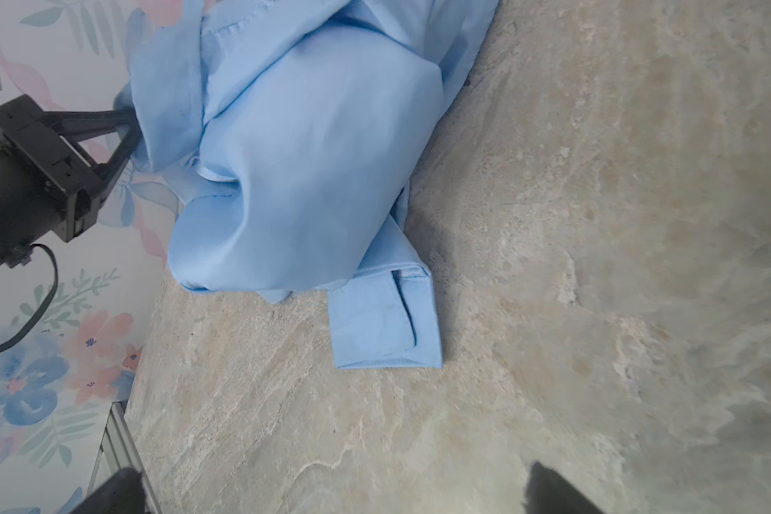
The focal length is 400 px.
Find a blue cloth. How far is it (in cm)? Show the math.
Position in the image: (296, 92)
Endpoints: (131, 75), (430, 133)
Size in pixels = √((430 − 131)² + (133 − 75)²) = 305 px
True size ≈ 17.2 cm
Depth = focal length × true size / size in pixels = 400 × 17.2 / 305 = 22.6 cm
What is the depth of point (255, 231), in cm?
20.8
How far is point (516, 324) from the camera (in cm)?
21.8
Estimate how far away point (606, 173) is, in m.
0.198
